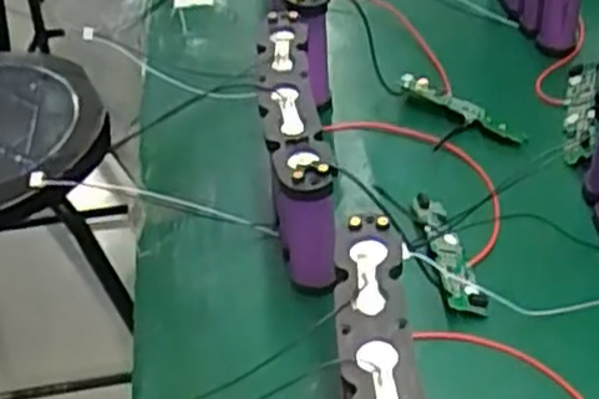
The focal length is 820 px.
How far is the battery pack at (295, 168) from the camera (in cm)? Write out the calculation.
Opposite edges: (277, 12), (319, 292)
Physical size ≈ 13.4 cm
Size in the image = √((319 − 277)² + (292 − 12)²) = 283 px
Distance = focal length × physical size ÷ size in the image = 820 × 13.4 ÷ 283 = 38.8 cm
